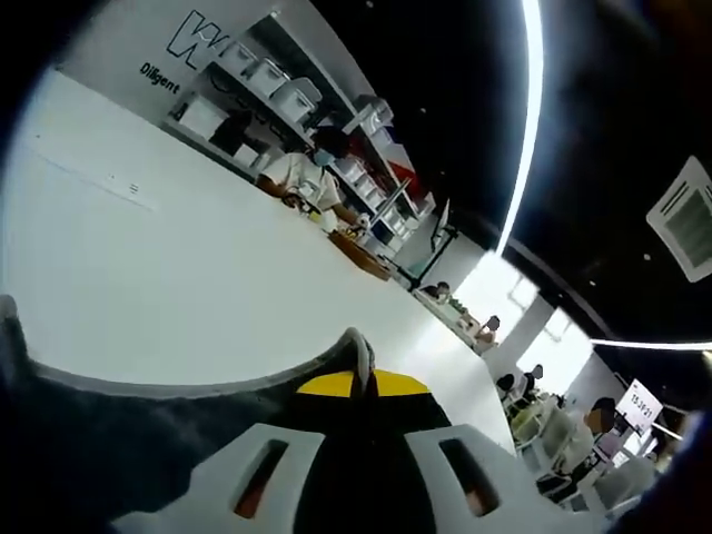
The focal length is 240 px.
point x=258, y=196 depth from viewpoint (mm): 720
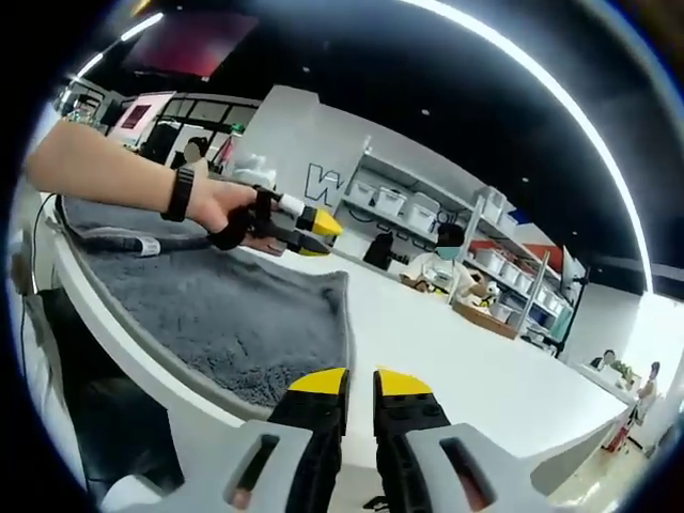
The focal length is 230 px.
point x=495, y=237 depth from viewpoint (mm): 2736
